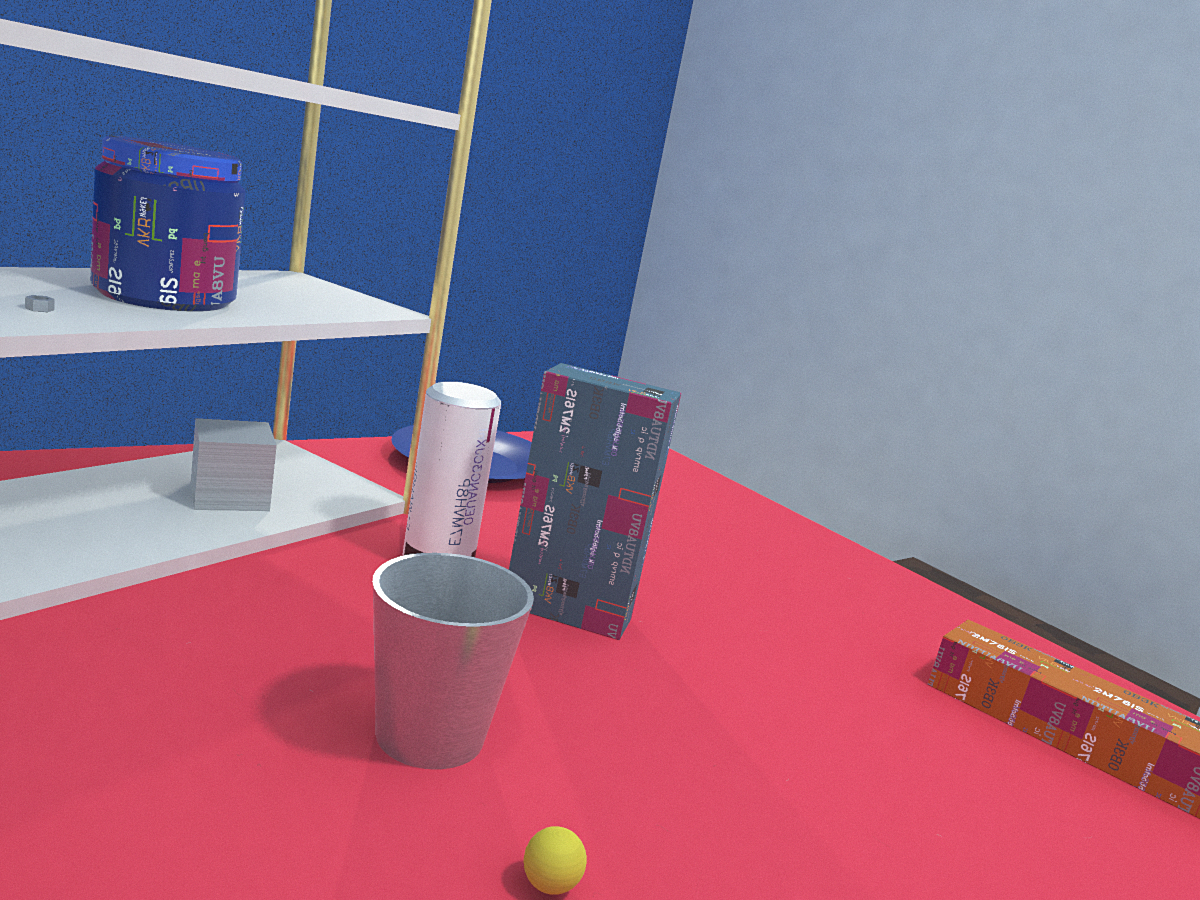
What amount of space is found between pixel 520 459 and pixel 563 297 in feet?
9.35

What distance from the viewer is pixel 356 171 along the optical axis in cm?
299.6

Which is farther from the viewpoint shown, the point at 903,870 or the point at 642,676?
the point at 642,676

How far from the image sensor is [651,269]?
396.3cm

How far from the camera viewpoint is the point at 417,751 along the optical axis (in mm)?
497

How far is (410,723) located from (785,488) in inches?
125.73

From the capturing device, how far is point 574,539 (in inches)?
26.15

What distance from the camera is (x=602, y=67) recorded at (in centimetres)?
352.3

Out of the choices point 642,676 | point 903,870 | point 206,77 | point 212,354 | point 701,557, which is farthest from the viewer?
point 212,354

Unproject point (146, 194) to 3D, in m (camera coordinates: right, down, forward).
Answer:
(-0.275, -0.155, 0.601)

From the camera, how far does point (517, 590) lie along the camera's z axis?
0.53m

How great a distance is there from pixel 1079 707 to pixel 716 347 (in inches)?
125.20

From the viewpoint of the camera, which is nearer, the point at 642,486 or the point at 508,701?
the point at 508,701

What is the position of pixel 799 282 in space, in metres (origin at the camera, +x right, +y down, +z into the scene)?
(0.703, -0.590, 3.485)

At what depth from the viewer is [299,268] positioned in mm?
850

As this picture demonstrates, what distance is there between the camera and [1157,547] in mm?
2742

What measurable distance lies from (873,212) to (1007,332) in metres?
0.61
